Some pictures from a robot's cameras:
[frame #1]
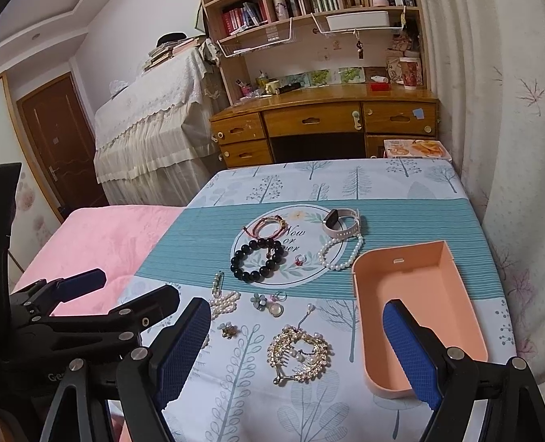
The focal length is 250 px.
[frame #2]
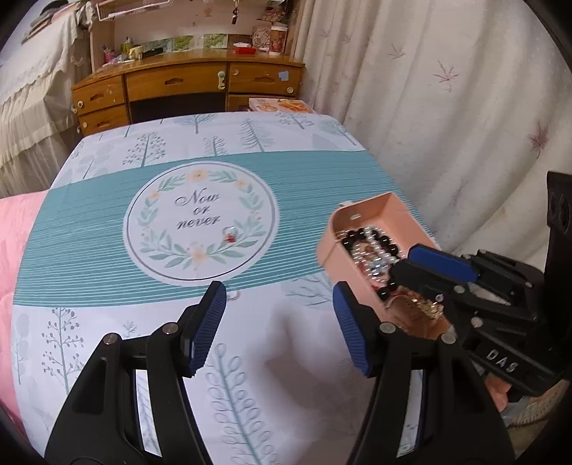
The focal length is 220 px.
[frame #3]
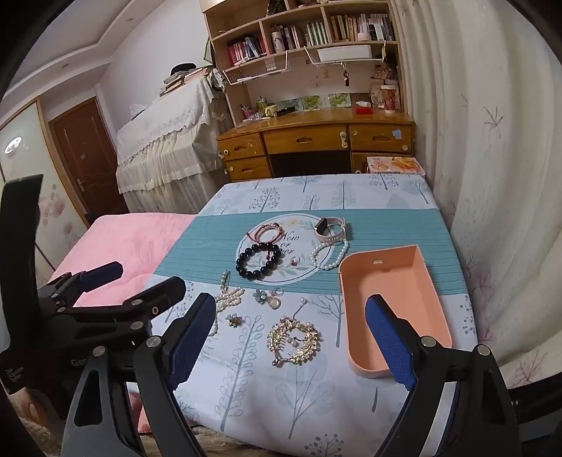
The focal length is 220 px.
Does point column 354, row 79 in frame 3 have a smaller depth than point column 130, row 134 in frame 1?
Yes.
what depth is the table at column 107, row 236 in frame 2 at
8.5 inches.
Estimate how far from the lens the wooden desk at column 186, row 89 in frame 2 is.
32.0 inches.
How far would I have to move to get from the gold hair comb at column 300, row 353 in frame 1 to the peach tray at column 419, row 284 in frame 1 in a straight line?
7.2 inches.
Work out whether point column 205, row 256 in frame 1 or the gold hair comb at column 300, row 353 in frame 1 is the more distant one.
Point column 205, row 256 in frame 1.
